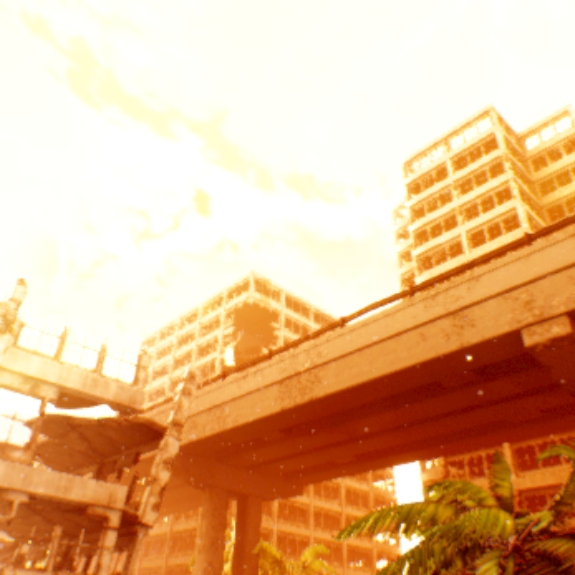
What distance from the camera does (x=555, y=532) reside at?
1362cm

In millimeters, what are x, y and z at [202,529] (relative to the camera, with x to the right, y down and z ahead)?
(-5269, 15073, 33150)

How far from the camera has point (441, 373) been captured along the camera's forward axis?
22579mm

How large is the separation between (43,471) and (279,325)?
47.8m

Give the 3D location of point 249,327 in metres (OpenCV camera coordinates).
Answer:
(-4.90, 5.13, 67.96)

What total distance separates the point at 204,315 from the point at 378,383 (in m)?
47.1

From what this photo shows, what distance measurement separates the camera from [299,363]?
2666 cm

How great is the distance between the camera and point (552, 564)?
12439mm

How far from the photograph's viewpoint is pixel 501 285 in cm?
2000

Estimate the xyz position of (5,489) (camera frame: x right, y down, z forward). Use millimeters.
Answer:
(-7790, 5596, 14647)

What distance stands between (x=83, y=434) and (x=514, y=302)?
17.0 m

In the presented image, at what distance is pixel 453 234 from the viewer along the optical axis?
46012 mm

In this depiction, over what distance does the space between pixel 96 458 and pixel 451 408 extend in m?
16.4

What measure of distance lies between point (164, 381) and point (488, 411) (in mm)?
49199

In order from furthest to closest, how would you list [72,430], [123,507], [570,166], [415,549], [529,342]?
[570,166]
[72,430]
[529,342]
[123,507]
[415,549]

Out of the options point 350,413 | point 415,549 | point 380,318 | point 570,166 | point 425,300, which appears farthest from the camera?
point 570,166

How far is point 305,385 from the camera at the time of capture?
25985 mm

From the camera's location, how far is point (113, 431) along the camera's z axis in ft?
65.0

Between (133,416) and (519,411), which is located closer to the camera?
(133,416)

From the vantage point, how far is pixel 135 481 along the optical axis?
769 inches

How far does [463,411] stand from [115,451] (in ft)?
53.8

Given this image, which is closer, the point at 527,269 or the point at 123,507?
the point at 123,507

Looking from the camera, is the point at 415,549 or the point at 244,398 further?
the point at 244,398
